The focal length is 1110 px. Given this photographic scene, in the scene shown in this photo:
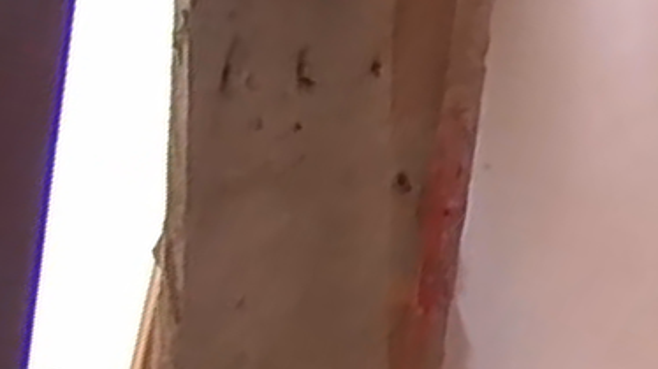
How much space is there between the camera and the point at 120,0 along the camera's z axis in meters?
1.603

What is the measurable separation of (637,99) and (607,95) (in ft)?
0.095

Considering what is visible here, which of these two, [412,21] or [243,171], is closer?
[243,171]

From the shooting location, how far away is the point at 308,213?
0.672 meters

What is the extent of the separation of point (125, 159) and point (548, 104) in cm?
94.0

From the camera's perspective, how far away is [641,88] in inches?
33.05

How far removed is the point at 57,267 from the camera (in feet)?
5.443

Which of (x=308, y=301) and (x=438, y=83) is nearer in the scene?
(x=308, y=301)

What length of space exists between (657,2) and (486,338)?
0.393m

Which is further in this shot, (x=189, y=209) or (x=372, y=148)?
(x=372, y=148)

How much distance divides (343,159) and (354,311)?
0.098 metres

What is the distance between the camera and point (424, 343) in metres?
0.803

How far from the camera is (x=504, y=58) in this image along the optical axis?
905mm

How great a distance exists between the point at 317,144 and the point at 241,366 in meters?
0.139

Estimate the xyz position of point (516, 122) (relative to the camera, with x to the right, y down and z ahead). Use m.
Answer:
(0.162, -0.054, 0.950)

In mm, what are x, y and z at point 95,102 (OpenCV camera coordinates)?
(-328, -115, 1608)

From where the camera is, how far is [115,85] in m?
1.655

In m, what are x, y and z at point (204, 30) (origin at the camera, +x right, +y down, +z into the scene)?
(-0.065, -0.081, 0.598)

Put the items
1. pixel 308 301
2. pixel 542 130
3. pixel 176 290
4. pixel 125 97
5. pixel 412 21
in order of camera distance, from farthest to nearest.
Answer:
pixel 125 97, pixel 542 130, pixel 412 21, pixel 308 301, pixel 176 290

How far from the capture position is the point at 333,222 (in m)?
0.688

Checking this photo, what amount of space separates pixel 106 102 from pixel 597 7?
944 mm

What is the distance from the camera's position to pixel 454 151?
32.20 inches

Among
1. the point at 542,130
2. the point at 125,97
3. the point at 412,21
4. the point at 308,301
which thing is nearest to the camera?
the point at 308,301
